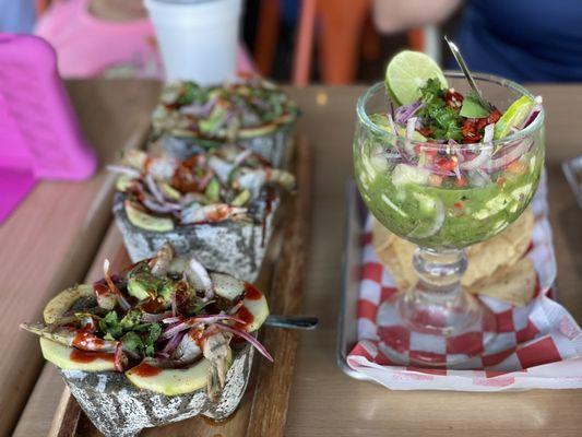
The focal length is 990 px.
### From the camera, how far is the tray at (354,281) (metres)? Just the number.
0.693

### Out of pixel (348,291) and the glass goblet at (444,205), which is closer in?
glass goblet at (444,205)

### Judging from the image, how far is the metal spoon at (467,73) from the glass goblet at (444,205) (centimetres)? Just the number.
9.6

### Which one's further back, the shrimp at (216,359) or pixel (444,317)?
pixel (444,317)

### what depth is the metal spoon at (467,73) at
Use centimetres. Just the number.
61.6

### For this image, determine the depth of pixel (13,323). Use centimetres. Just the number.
65.7

